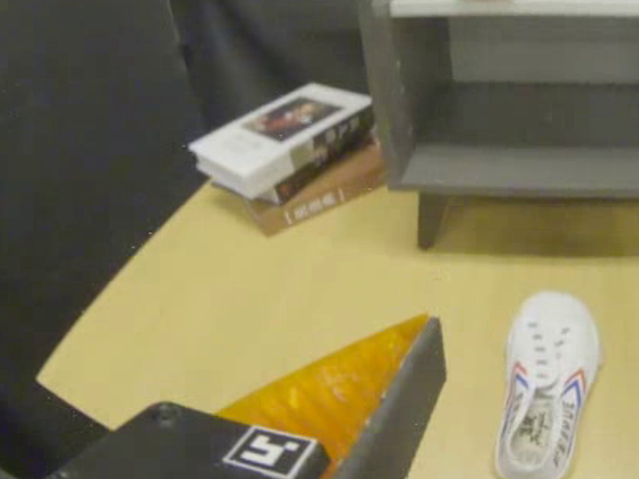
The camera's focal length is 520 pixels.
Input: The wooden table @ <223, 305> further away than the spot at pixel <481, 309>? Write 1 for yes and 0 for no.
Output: 1
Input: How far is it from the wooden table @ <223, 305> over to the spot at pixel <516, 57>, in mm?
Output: About 573 millimetres.
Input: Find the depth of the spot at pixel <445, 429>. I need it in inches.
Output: About 17.6 inches.
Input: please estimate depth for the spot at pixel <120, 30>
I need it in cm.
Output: Depth: 98.3 centimetres.
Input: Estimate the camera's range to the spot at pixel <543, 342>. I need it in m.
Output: 0.415 metres.
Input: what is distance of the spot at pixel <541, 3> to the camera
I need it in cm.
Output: Roughly 39.4 centimetres from the viewpoint.
